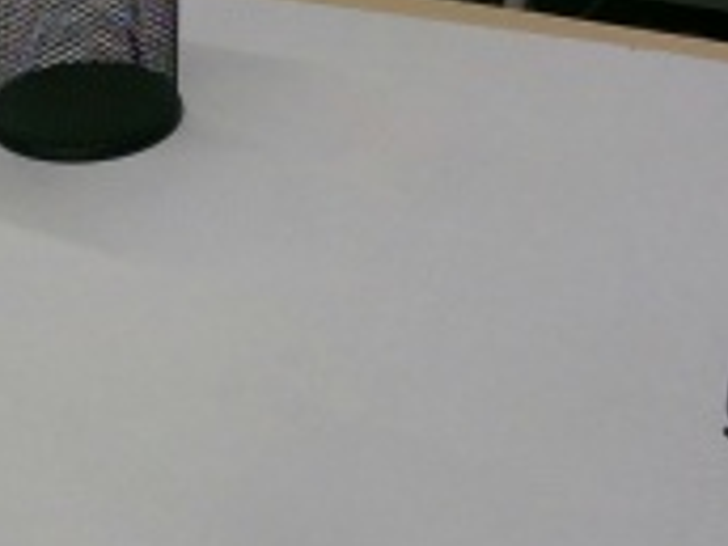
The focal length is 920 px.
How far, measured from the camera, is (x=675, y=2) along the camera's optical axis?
166.6cm

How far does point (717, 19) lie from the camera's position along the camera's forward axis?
1.808 metres

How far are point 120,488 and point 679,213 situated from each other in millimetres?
223

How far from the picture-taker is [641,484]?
9.57 inches

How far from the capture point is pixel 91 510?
0.712 ft

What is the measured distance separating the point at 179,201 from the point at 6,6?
9.5 centimetres

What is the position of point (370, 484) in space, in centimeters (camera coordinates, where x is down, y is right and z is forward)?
(5.1, 0.0, 23.4)

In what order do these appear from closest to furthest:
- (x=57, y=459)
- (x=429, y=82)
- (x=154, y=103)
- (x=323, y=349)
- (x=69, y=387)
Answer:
(x=57, y=459)
(x=69, y=387)
(x=323, y=349)
(x=154, y=103)
(x=429, y=82)

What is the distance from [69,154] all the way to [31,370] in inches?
4.67

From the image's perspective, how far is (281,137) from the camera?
374 mm

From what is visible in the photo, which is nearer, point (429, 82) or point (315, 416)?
point (315, 416)

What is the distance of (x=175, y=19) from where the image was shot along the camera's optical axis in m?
0.346

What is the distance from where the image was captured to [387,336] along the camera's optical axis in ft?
0.915

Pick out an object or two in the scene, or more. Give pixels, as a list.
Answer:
- mesh cup [74,6]

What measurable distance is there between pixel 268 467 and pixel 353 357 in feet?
0.157

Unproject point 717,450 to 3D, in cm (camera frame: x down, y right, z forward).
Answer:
(4.4, 8.7, 25.6)

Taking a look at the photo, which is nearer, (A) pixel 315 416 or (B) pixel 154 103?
(A) pixel 315 416

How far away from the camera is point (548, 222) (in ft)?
1.102
